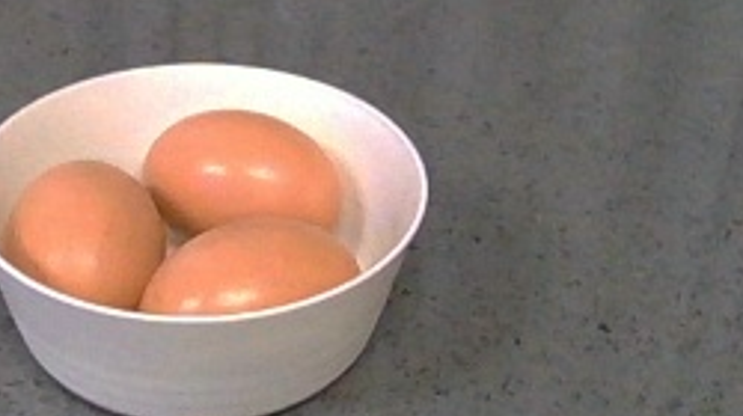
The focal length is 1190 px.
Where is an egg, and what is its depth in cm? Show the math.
Pixel: (84, 236)
Opposite edges: (22, 197), (155, 263)
Apparent size = sqrt((155 - 22)^2 + (263 - 197)^2) = 148 px
Real size: about 4.0 cm
Distance from the camera = focal length * real size / apparent size = 1190 * 4.0 / 148 = 32.2 cm
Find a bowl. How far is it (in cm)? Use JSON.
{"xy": [188, 369], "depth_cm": 27.3}
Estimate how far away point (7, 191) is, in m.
0.321
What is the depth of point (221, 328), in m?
0.262
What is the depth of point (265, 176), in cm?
32.8
